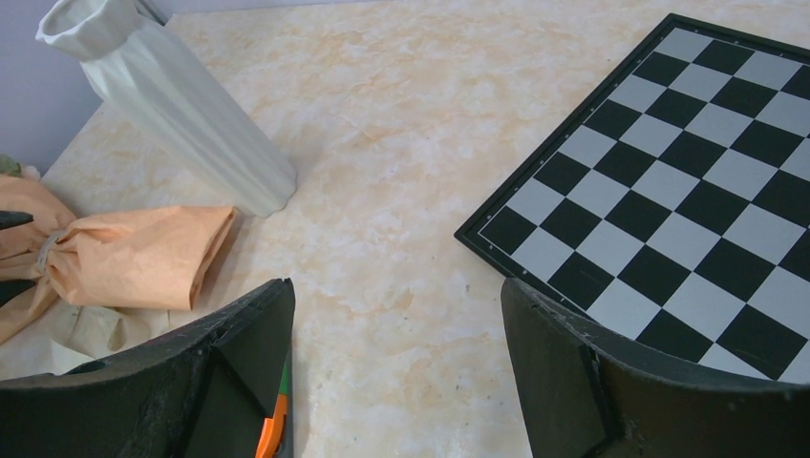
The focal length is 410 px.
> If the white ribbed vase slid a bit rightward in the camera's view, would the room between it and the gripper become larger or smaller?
Smaller.
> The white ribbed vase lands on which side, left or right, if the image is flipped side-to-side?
Right.
